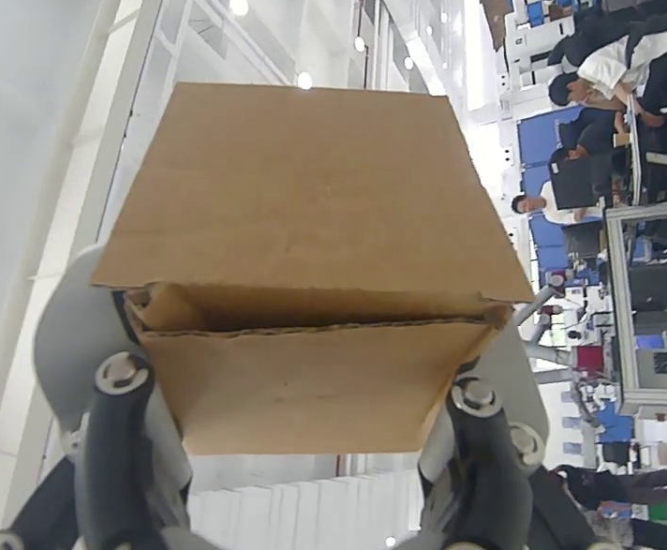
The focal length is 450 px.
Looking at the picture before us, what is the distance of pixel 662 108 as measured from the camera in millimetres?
2840

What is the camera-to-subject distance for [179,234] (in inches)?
3.31

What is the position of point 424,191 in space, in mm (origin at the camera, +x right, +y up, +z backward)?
(20, 18, -101)

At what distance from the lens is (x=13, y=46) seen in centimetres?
438.2

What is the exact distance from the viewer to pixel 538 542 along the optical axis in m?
0.08

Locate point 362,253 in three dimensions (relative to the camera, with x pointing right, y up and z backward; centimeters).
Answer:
(0.5, 0.4, -8.6)

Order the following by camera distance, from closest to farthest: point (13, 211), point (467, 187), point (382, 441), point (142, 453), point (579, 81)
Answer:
1. point (142, 453)
2. point (467, 187)
3. point (382, 441)
4. point (579, 81)
5. point (13, 211)

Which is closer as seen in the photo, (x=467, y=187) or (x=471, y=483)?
(x=471, y=483)

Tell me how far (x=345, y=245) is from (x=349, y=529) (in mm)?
7833

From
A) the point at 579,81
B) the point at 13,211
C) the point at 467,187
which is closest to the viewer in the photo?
the point at 467,187

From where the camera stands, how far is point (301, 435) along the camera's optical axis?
122 millimetres

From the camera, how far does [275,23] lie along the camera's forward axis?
719.4 centimetres

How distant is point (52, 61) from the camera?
472.8 centimetres

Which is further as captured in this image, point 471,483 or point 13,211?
point 13,211

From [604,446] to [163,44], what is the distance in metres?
8.15

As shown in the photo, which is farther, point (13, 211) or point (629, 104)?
point (13, 211)

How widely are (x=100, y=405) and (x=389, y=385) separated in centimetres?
6.1

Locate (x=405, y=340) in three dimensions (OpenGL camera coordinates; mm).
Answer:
(14, -13, -89)

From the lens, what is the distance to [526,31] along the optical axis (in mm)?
4474

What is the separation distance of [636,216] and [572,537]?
3.45m

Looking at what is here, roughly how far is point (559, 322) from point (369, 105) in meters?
4.21

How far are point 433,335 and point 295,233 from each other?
0.03 m

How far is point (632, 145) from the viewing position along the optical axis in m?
2.75
